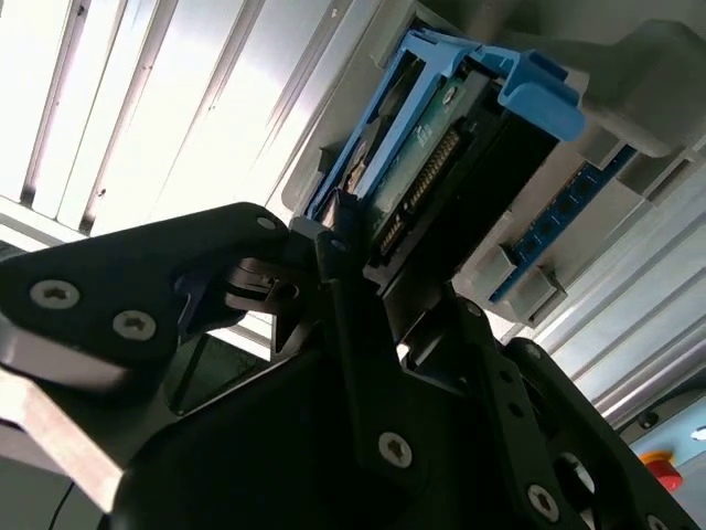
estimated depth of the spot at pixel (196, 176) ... 289 mm
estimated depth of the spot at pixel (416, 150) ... 126 mm
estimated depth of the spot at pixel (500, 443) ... 75 mm
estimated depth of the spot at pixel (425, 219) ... 111 mm
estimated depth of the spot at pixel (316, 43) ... 247 mm
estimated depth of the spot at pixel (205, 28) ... 244 mm
